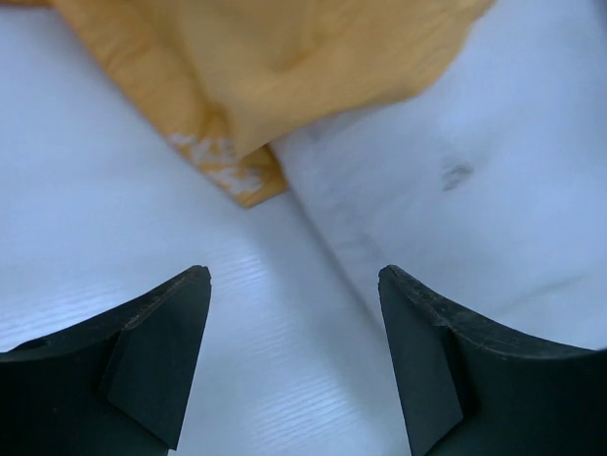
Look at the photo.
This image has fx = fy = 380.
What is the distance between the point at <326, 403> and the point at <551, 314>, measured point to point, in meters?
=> Close to 0.175 meters.
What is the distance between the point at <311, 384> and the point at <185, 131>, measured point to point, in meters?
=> Close to 0.214 meters.
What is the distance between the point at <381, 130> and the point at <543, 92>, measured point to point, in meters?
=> Close to 0.080 meters.
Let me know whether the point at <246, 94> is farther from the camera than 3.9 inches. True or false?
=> True.
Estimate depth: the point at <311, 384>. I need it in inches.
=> 11.5 inches, roughly.
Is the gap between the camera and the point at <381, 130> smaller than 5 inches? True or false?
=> False.
